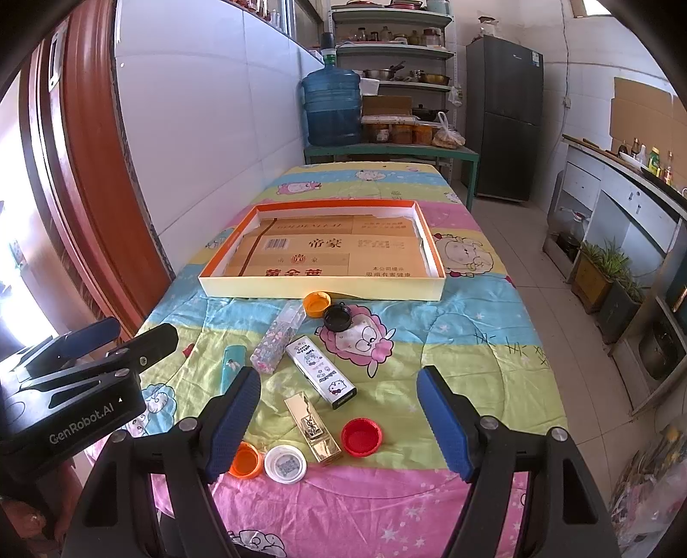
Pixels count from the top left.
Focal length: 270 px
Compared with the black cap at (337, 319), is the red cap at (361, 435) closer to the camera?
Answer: Yes.
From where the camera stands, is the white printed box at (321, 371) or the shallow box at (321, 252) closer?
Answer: The white printed box.
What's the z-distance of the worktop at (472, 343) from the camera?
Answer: About 24 cm.
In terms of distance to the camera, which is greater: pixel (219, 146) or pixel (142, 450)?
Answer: Pixel (219, 146).
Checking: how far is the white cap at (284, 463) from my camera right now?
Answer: About 16 cm.
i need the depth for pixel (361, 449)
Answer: About 17 cm.
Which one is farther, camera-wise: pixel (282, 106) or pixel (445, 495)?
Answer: Pixel (282, 106).
